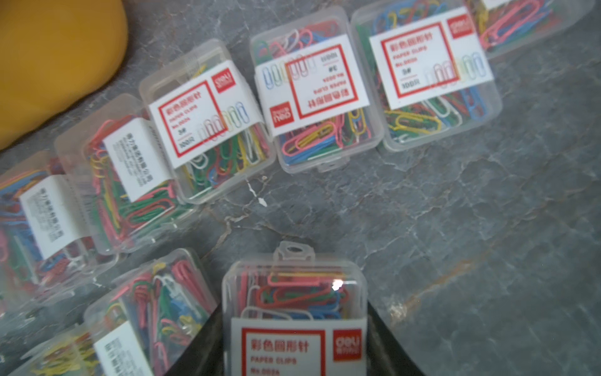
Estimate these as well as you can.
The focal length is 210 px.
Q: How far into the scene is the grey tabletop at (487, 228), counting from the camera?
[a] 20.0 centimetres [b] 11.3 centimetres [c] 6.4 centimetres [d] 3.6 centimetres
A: [b]
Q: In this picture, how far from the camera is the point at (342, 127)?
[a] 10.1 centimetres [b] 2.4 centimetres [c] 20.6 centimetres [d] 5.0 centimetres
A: [a]
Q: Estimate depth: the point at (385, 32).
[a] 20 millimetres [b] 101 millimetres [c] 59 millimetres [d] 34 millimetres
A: [b]
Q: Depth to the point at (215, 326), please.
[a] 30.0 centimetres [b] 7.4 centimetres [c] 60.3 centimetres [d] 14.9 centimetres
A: [b]
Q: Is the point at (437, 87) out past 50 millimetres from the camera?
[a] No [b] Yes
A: [b]
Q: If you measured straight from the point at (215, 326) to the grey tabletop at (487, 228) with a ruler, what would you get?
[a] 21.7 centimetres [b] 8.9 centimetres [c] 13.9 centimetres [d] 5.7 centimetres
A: [c]
